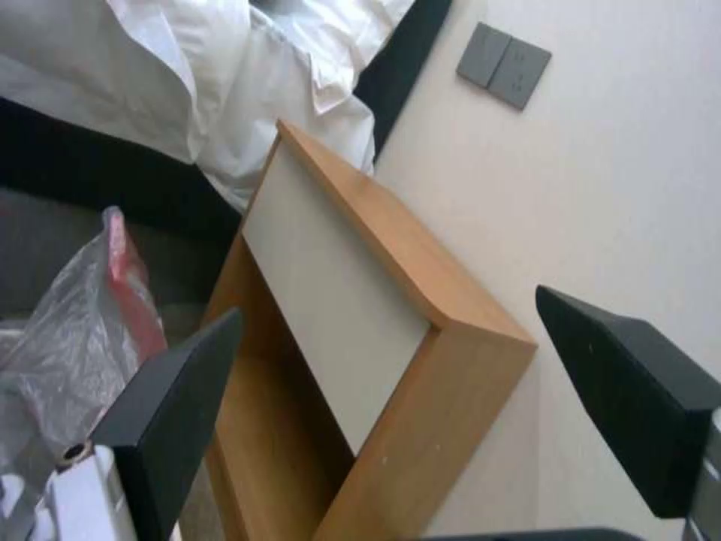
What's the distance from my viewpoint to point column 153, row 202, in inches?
24.7 inches
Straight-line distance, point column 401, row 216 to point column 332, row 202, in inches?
8.0 inches
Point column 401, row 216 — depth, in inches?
26.1 inches
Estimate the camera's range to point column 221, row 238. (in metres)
0.741 metres
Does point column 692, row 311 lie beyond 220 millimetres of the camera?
Yes
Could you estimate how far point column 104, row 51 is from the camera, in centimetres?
43.1 centimetres
